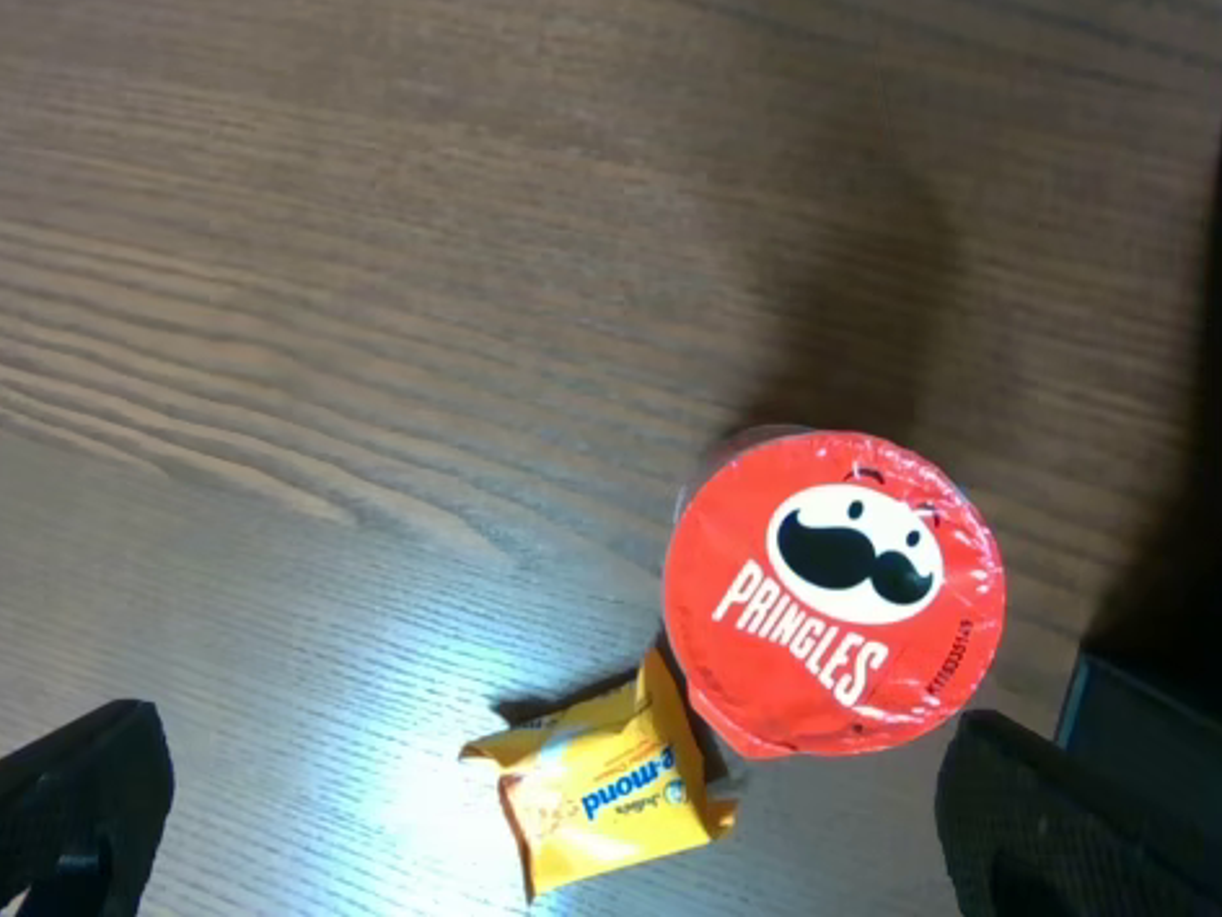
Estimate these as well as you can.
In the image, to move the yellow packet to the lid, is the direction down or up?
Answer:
Up
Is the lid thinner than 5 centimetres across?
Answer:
Nope
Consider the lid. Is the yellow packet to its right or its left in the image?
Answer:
Left
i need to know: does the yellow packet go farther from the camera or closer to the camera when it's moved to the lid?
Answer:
Closer
